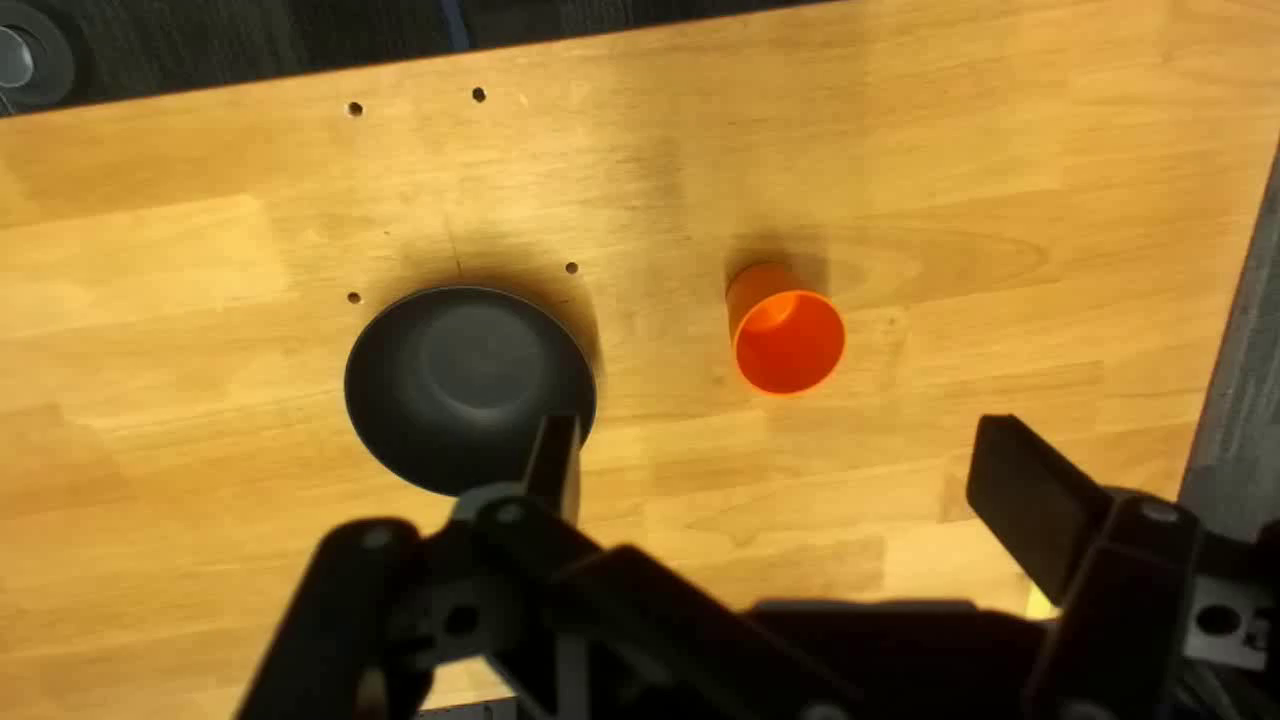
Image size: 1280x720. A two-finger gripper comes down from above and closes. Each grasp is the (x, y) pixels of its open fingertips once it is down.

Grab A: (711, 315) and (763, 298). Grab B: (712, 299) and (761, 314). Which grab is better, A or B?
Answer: B

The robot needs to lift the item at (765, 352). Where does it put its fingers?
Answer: [[699, 297], [770, 321]]

